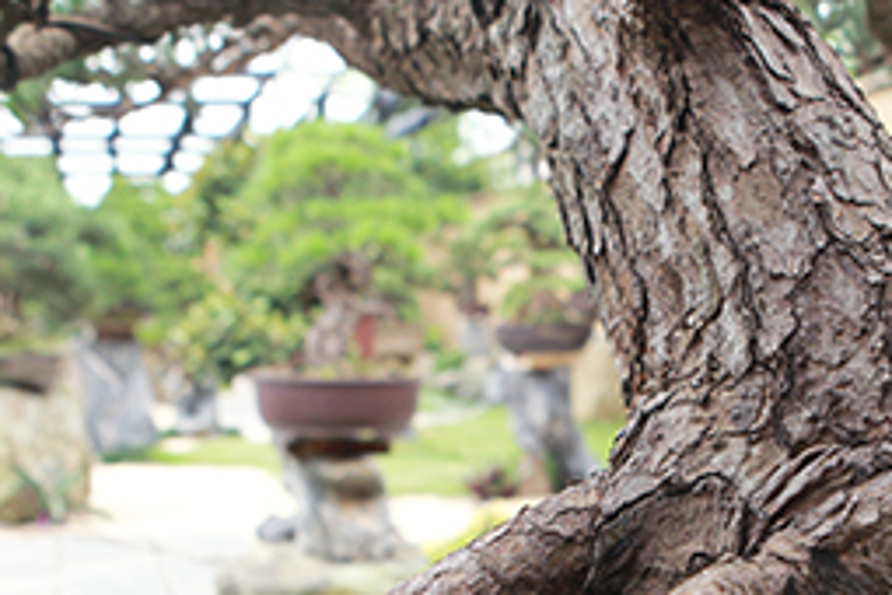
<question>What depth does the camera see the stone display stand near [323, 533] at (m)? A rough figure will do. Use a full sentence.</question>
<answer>From the lens, the stone display stand near [323, 533] is about 4.0 m away.</answer>
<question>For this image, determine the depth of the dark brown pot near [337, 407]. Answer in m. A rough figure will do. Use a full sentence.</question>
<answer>The depth at the dark brown pot near [337, 407] is 3.8 m.</answer>
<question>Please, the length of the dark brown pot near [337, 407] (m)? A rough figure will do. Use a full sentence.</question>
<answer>The object referred to as the dark brown pot near [337, 407] is roughly 0.4 m long.</answer>
